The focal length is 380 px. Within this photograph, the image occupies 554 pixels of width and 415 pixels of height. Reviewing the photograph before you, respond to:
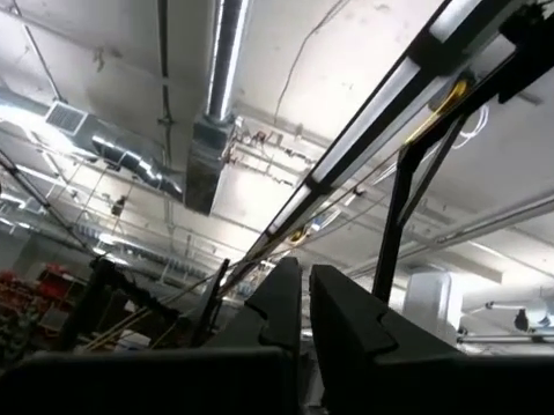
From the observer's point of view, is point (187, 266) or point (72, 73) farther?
point (187, 266)

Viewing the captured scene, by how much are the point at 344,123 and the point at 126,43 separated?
164.3 cm

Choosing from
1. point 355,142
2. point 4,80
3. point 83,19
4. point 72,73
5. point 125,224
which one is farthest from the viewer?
point 125,224

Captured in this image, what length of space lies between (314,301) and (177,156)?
3.829 m

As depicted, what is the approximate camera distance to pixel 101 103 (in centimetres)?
337.3

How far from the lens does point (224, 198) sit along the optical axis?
4.020 m

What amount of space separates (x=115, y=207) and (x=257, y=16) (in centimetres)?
356.6

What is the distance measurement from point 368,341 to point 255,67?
8.532 ft

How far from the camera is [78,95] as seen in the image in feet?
11.069

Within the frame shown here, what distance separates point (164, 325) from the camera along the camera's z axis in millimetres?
1348

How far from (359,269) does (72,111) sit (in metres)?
3.514

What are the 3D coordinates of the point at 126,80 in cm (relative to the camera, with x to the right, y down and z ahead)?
(-120.4, -101.8, 298.5)

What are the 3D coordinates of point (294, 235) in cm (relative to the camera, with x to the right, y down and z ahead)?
(18.8, 30.4, 410.8)

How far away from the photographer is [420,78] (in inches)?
53.29

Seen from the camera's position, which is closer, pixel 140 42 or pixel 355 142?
pixel 355 142

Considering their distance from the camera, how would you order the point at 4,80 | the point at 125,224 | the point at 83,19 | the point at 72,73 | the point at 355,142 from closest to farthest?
the point at 355,142
the point at 83,19
the point at 72,73
the point at 4,80
the point at 125,224

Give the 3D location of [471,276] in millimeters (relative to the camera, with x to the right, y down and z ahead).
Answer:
(2004, 716, 3848)

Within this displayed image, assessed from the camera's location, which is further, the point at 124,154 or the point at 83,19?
the point at 124,154

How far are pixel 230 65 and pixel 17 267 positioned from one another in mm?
4479

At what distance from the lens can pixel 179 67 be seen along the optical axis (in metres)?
2.697

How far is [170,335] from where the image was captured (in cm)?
131.3

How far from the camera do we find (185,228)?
16.661 feet

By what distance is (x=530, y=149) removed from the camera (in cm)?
234.1
